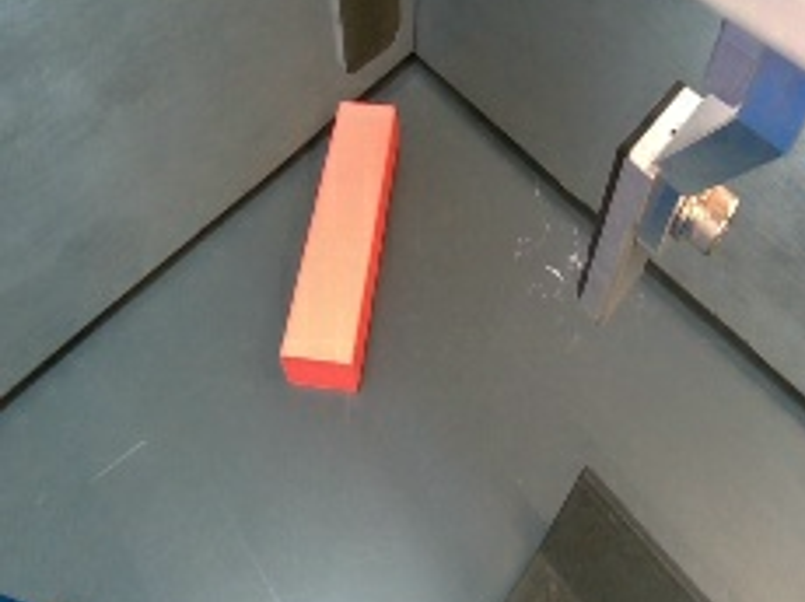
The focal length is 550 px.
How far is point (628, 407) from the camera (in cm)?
30.4
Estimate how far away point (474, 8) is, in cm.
40.0
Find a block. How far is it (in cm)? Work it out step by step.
Location: (323, 341)
Edges: (309, 240), (378, 251)
Size in pixels = sqrt((378 - 309)^2 + (251 - 240)^2) = 70 px
Real size: about 4.1 cm
Depth = focal length * real size / size in pixels = 550 * 4.1 / 70 = 32.2 cm
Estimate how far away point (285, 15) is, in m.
0.373
